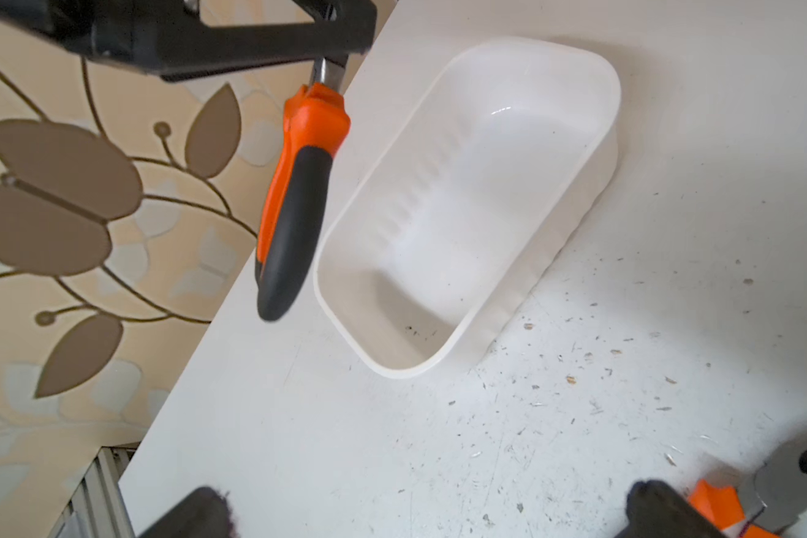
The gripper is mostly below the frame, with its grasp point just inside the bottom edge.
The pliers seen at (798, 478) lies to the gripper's right.
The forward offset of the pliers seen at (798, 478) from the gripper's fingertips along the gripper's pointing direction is 67 mm.
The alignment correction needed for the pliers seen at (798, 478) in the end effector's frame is 168 mm right and 70 mm down.
